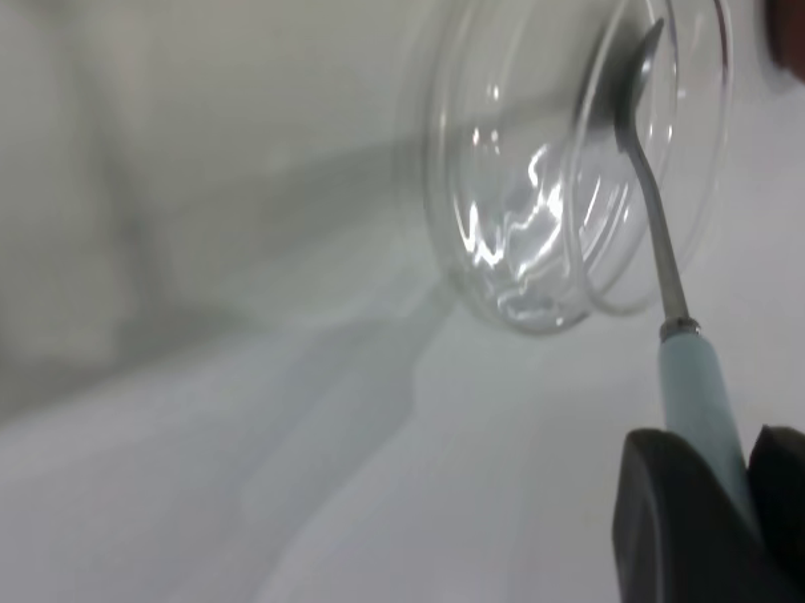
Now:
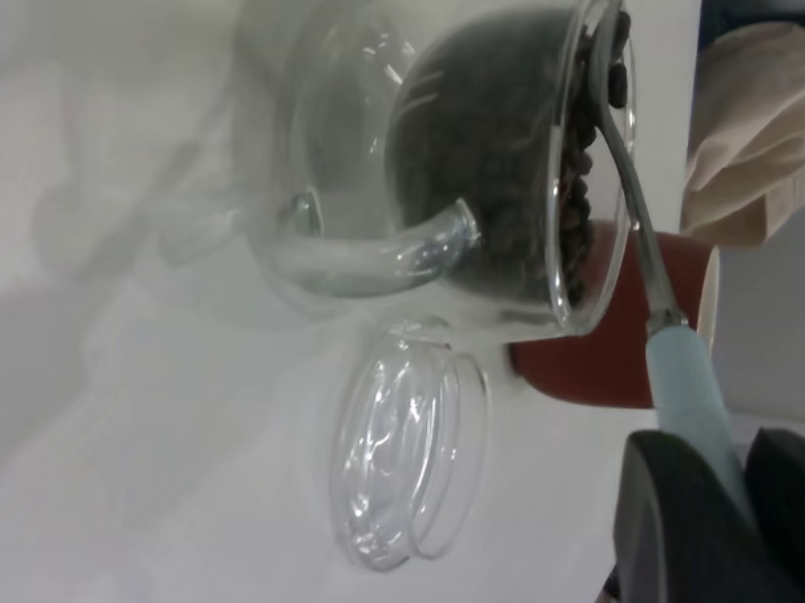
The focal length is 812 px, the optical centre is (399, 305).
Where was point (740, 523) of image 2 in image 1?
on the gripper
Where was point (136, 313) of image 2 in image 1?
out of view
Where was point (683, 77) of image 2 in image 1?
out of view
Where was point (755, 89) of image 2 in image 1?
out of view
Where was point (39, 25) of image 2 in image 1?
out of view
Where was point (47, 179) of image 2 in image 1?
out of view
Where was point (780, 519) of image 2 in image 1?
on the gripper
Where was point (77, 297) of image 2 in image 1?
out of view
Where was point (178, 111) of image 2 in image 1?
out of view
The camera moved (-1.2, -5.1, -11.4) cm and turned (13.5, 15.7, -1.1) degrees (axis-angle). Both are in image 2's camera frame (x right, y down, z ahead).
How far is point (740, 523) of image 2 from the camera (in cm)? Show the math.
Match in image 1: it moves with the camera, so can't triangulate
Depth ≈ 9.6 cm
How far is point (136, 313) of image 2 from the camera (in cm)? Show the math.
Match in image 1: out of view, so can't triangulate
Depth ≈ 18.0 cm
